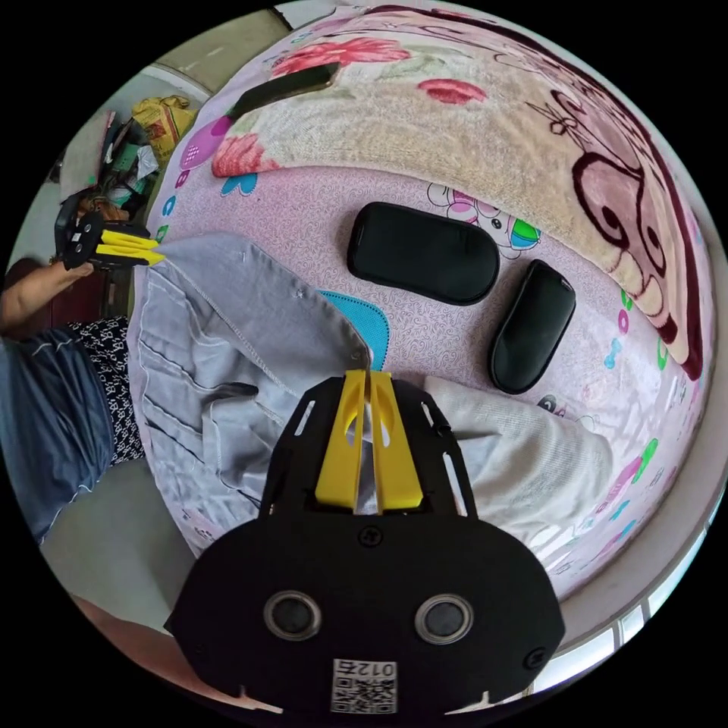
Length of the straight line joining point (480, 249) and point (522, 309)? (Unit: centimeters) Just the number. 7.7
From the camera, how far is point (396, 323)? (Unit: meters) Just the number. 0.229
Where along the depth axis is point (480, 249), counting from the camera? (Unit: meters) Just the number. 0.168
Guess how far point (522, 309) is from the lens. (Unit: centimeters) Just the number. 18.4
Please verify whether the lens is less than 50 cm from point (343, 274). Yes.
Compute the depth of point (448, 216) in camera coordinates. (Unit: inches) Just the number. 7.5
